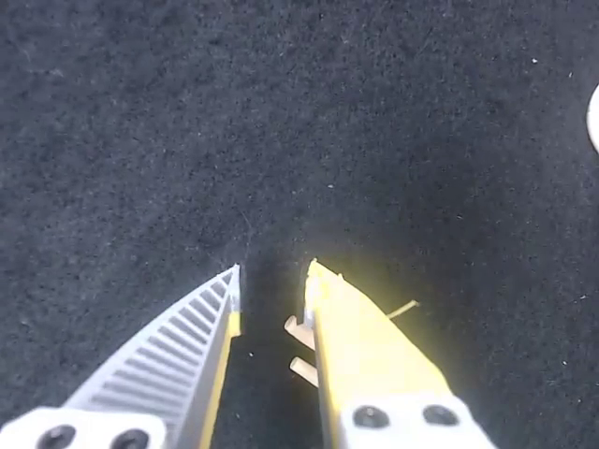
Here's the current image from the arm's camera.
Input: Not the pixel distance, the real one: how far is the spot at pixel (214, 88) from the spot at pixel (154, 313)? Answer in a sentence.
Output: Going straight from the spot at pixel (214, 88) to the spot at pixel (154, 313) covers 0.073 m.
Input: So how far away from us is the spot at pixel (154, 313) in this picture? Answer in a sentence.
Output: The spot at pixel (154, 313) sits 0.133 m from the camera.
Input: What depth does the camera see the spot at pixel (163, 186) at? Answer in a sentence.
Output: The spot at pixel (163, 186) has a depth from the camera of 0.133 m.
